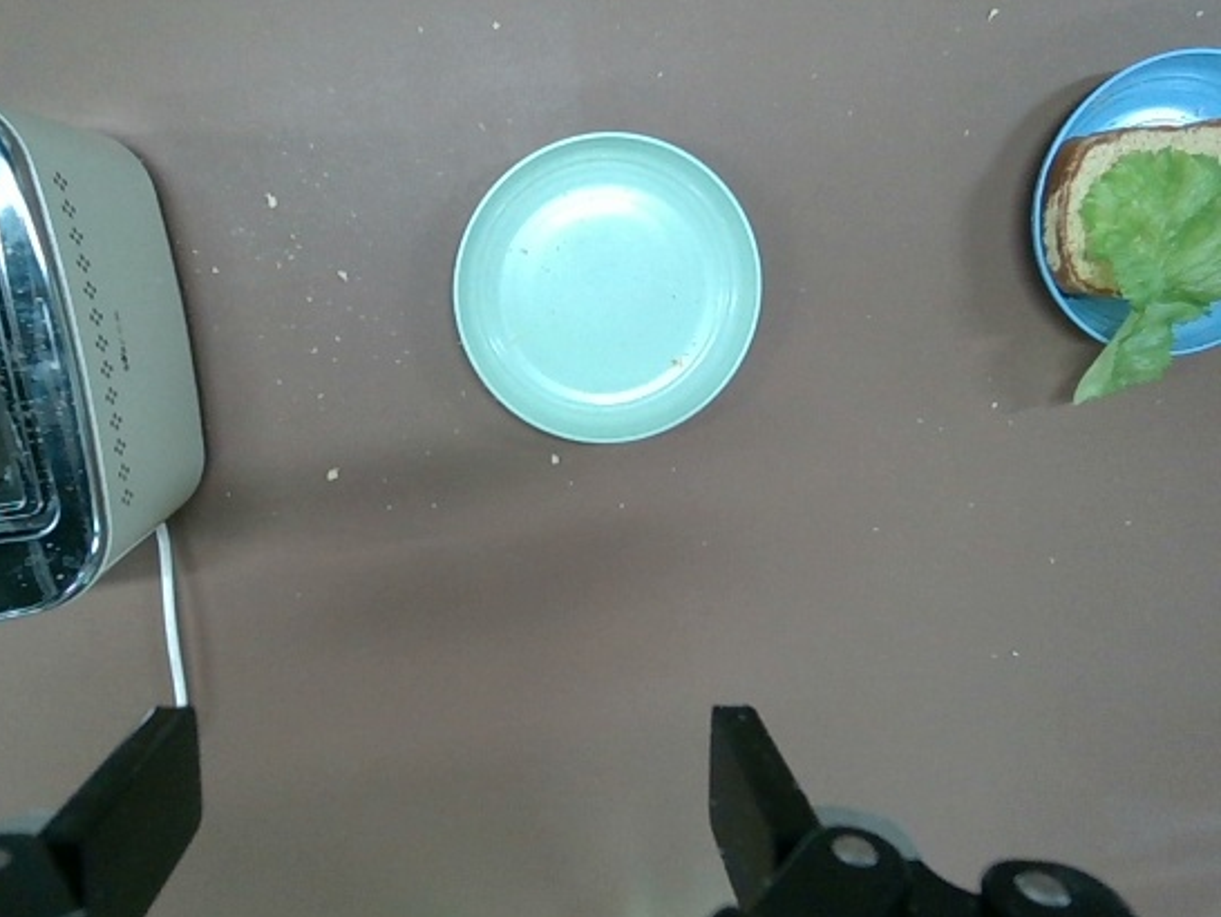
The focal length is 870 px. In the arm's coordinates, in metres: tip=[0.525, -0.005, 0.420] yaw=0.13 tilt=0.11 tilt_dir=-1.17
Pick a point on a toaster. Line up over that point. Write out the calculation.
Toaster: at (1, 231)
Spot straight below the gripper: (477, 372)
Error right in the picture ≈ -0.205 m
Error up in the picture ≈ 0.096 m
Picture right, in the arm's axes = (cos(yaw), sin(yaw)) = (cos(0.13), sin(0.13)) = (0.992, 0.130)
Picture up, in the arm's axes = (-sin(yaw), cos(yaw)) = (-0.130, 0.992)
Move = error right × picture right + error up × picture up = -0.205 × (0.992, 0.130) + 0.096 × (-0.130, 0.992) = (-0.216, 0.069) m
New position = tip + move = (0.525, -0.005) + (-0.216, 0.069) = (0.309, 0.064) m
Distance to move = √((-0.216)² + 0.069²) = 0.227 m
Lined up already (within 0.02 m)? 0.227 ≥ 0.02, so no
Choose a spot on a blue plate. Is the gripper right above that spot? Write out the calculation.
Blue plate: at (607, 265)
Spot straight below the gripper: (477, 372)
Error right in the picture ≈ 0.087 m
Error up in the picture ≈ 0.066 m
Picture right, in the arm's axes = (cos(yaw), sin(yaw)) = (cos(0.13), sin(0.13)) = (0.992, 0.130)
Picture up, in the arm's axes = (-sin(yaw), cos(yaw)) = (-0.130, 0.992)
Move = error right × picture right + error up × picture up = 0.087 × (0.992, 0.130) + 0.066 × (-0.130, 0.992) = (0.078, 0.077) m
New position = tip + move = (0.525, -0.005) + (0.078, 0.077) = (0.603, 0.072) m
Distance to move = √(0.078² + 0.077²) = 0.110 m
Lined up (within 0.02 m)? 0.110 ≥ 0.02, so no
